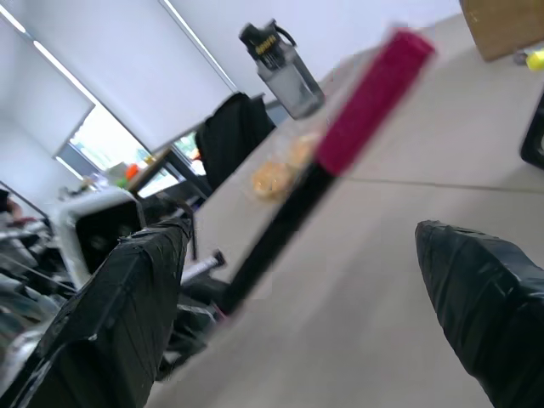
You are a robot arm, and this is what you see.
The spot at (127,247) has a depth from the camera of 7.5 cm.
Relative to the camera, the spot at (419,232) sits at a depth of 10.1 cm.
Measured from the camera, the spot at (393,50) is 7.7 cm away.
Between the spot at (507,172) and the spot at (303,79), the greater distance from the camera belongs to the spot at (303,79).
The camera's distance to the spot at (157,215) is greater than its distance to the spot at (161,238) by 14.9 cm.
